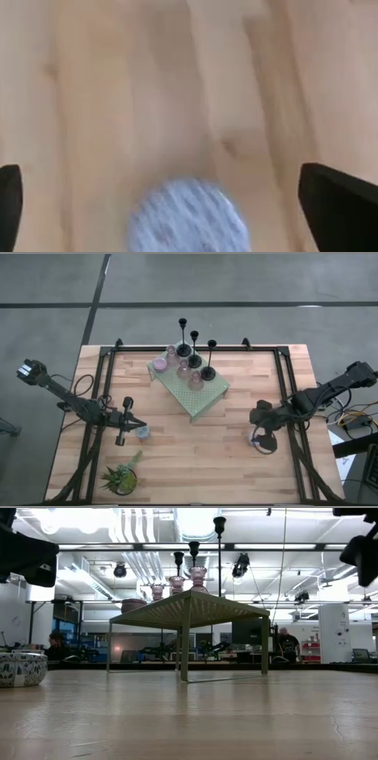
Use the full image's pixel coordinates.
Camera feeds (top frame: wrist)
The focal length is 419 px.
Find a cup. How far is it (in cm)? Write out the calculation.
Location: (187, 242)
Edge pixels: (127, 243), (250, 243)
Size in pixels = 250 - 127 = 123 px
Physical size ~ 6.2 cm
Depth = focal length * physical size / size in pixels = 419 * 6.2 / 123 = 21.1 cm
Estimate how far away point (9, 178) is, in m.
0.096
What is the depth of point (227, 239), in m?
0.208
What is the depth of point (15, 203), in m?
0.102
